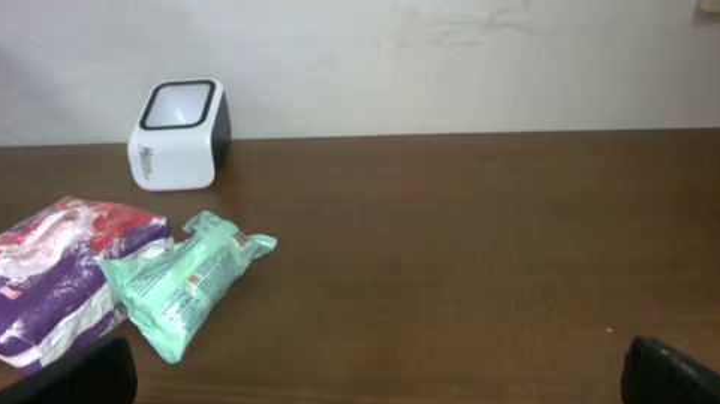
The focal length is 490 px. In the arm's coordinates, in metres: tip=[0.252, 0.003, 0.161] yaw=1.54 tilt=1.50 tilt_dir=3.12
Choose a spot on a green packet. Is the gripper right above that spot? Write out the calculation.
Green packet: pixel (169, 288)
Where the gripper would land: below the image
Offset right in the image: about -0.144 m
Offset up in the image: about 0.181 m
Image right, in the arm's axes = (cos(yaw), sin(yaw)) = (cos(1.54), sin(1.54)) = (0.031, 1.000)
Image up, in the arm's axes = (-sin(yaw), cos(yaw)) = (-1.000, 0.031)
Move = offset right * image right + offset up * image up = -0.144 * (0.031, 1.000) + 0.181 * (-1.000, 0.031) = (-0.185, -0.138) m
Goal = tip + move = (0.252, 0.003) + (-0.185, -0.138) = (0.067, -0.135) m
Distance to move = sqrt((-0.185)^2 + (-0.138)^2) = 0.231 m
Lined up (within 0.02 m)? 0.231 >= 0.02, so no
